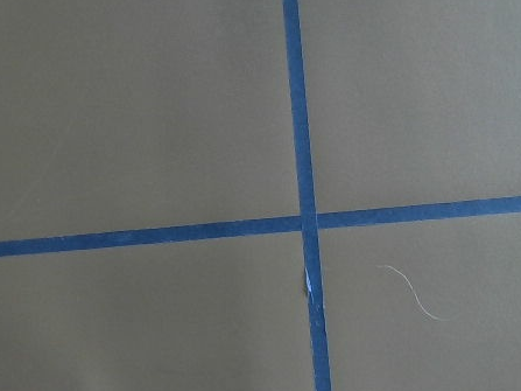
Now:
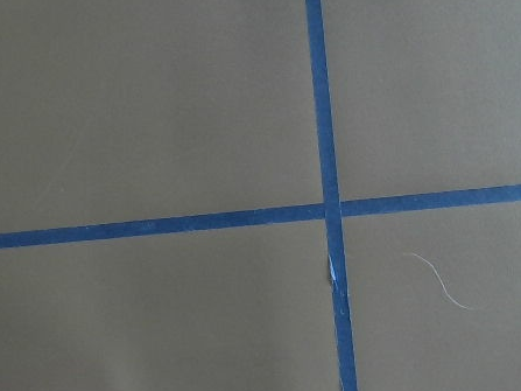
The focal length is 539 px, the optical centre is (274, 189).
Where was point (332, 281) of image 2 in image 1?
[308, 293]
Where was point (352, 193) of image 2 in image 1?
[328, 205]
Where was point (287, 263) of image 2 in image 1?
[263, 274]
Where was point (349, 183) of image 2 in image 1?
[325, 196]
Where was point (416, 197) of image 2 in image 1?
[391, 210]
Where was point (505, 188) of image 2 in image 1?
[476, 202]
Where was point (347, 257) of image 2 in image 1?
[323, 269]
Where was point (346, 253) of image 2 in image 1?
[322, 265]
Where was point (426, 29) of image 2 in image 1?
[401, 46]
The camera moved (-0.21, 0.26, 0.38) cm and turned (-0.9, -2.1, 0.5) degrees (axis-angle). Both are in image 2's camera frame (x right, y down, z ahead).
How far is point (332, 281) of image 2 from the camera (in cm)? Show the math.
Same point in image 1: (308, 293)
Lens distortion: small
With the camera's turn undone = (308, 293) rotated by (0.9, 2.1, -0.5) degrees = (329, 284)
Disparity in x = 329 - 332 = -3 px, too small to triangulate
Depth ≈ 34.1 cm
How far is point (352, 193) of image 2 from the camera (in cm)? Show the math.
Same point in image 1: (328, 205)
Lens distortion: small
With the camera's turn undone = (328, 205) rotated by (0.9, 2.1, -0.5) degrees = (348, 196)
Disparity in x = 348 - 352 = -4 px, too small to triangulate
Depth ≈ 34.5 cm
